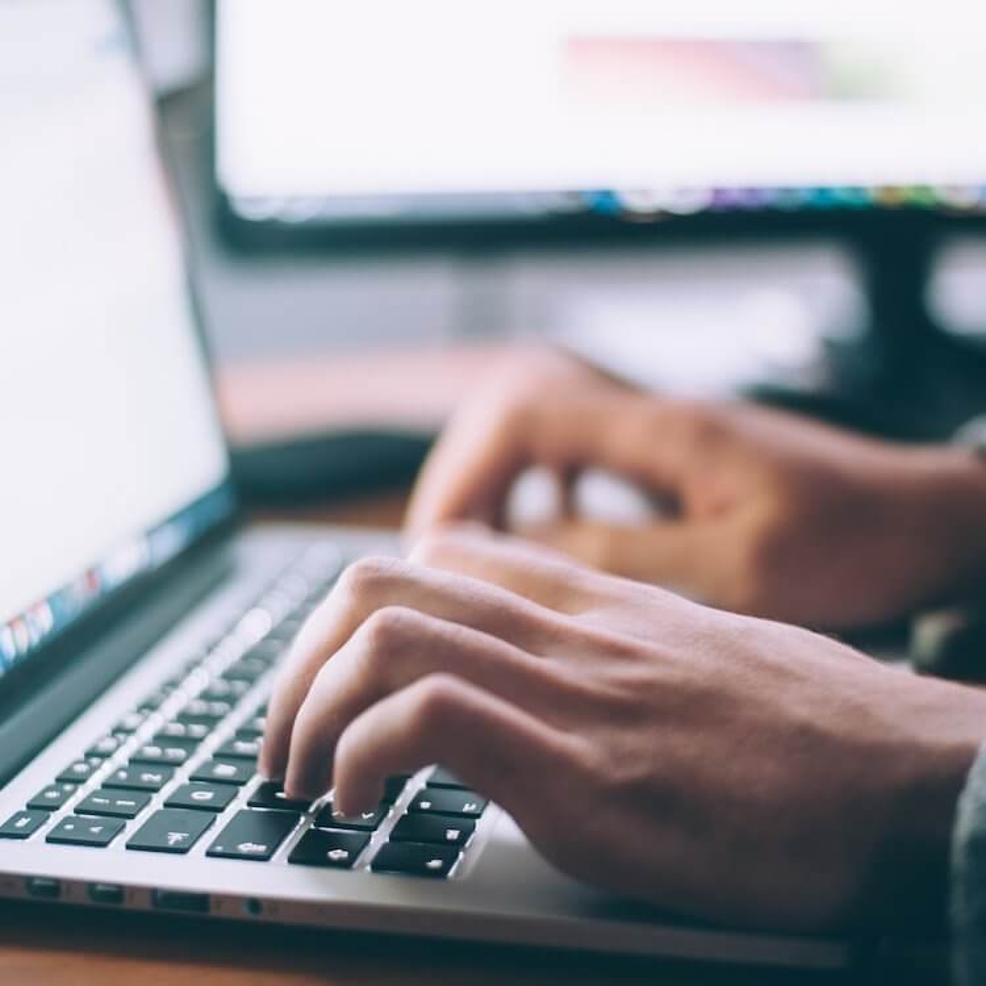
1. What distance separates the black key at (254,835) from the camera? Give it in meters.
0.425 m.
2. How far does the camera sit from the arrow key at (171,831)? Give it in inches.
Approximately 16.9 in.
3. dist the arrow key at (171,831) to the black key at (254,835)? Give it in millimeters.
They're about 19 mm apart.
